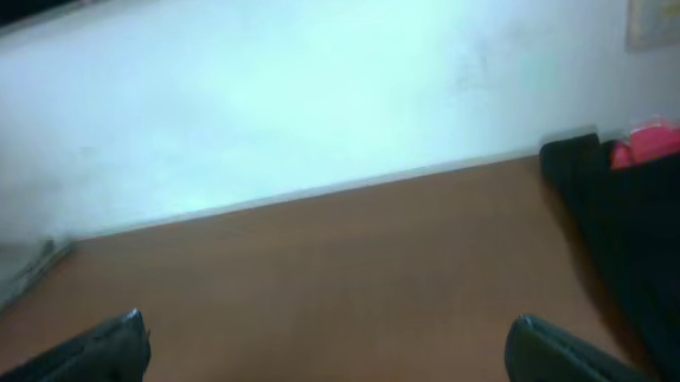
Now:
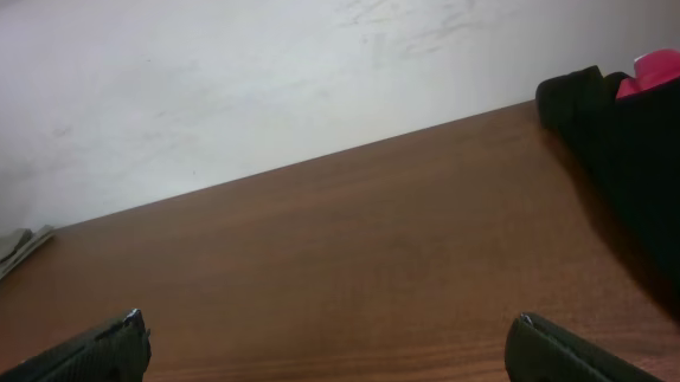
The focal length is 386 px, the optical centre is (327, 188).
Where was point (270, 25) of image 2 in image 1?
[297, 69]
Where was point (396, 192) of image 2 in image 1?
[406, 236]
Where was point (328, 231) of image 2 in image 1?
[342, 269]
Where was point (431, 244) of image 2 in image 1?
[438, 292]
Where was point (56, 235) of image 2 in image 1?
[76, 248]
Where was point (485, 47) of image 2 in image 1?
[494, 103]
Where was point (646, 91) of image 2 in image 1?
[637, 165]
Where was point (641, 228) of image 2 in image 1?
[625, 298]
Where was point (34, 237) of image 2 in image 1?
[57, 248]
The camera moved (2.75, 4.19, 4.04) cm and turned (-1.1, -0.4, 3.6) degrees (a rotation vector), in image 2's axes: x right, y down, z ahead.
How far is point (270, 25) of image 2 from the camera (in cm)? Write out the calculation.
In image 1: (297, 69)
Lens distortion: small
Corrected for the turn = (297, 69) rotated by (1.1, 0.4, -3.6) degrees = (292, 63)
Shift in y = 63 − 25 = 38 px
Pixels from centre = 63 − 188 = -125 px
Depth = (focal length × move down − pixels from centre × move ahead) ÷ shift = (386 × 4.19 − (-125) × 4.04) ÷ 38 = (1617.34 − (-505)) ÷ 38 = 2122.34 ÷ 38 = 55.9 cm
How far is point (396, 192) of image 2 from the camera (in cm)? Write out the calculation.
In image 1: (406, 236)
Lens distortion: small
Corrected for the turn = (406, 236) rotated by (1.1, 0.4, -3.6) degrees = (411, 223)
Shift in y = 223 − 192 = 31 px
Pixels from centre = 223 − 188 = 35 px
Depth = (focal length × move down − pixels from centre × move ahead) ÷ shift = (386 × 4.19 − 35 × 4.04) ÷ 31 = (1617.34 − 141.4) ÷ 31 = 1475.94 ÷ 31 = 47.6 cm
